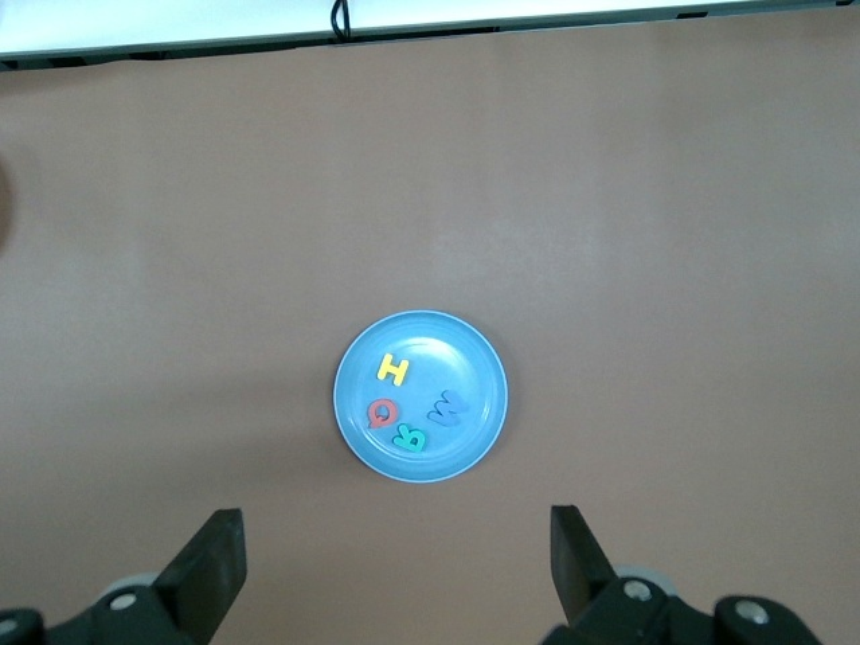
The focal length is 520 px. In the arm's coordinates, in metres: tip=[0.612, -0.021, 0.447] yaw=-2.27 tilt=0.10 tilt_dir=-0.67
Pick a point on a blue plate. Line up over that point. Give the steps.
Blue plate: pixel (419, 382)
Spot straight below the gripper: (421, 370)
Offset right in the image: about -0.002 m
Offset up in the image: about -0.013 m
Image right, in the arm's axes = (cos(yaw), sin(yaw)) = (cos(-2.27), sin(-2.27)) = (-0.644, -0.765)
Image up, in the arm's axes = (-sin(yaw), cos(yaw)) = (0.765, -0.644)
Move = offset right * image right + offset up * image up = -0.002 * (-0.644, -0.765) + (-0.013) * (0.765, -0.644) = (-0.009, 0.010) m
Target = tip + move = (0.612, -0.021) + (-0.009, 0.010) = (0.603, -0.011) m
Distance to move = sqrt((-0.009)^2 + 0.010^2) = 0.013 m
Lined up already (within 0.02 m)? 0.013 < 0.02, so yes
